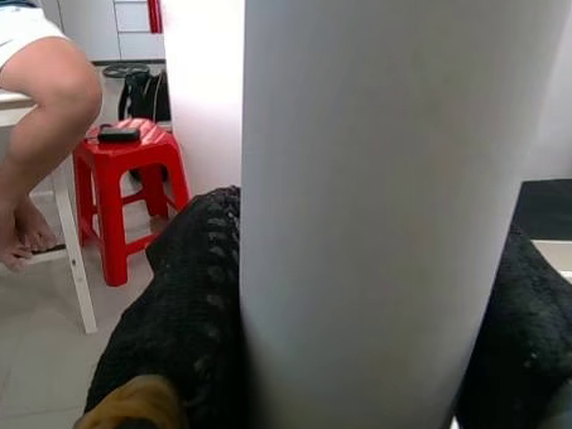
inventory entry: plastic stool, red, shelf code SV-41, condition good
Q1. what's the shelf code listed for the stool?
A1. SV-41

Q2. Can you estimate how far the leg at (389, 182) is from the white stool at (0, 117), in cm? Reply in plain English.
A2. approx 105.4 cm

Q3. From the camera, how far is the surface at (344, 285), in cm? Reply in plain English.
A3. The surface at (344, 285) sits about 5.4 cm away.

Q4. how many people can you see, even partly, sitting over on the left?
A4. just one

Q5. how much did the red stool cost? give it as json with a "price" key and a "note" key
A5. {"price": null, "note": "can't tell the price from a photo"}

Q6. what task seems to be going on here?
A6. maybe gripping a big pale cylinder, hard to be sure

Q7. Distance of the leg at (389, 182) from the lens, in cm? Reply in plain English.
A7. Looks like 5.1 cm.

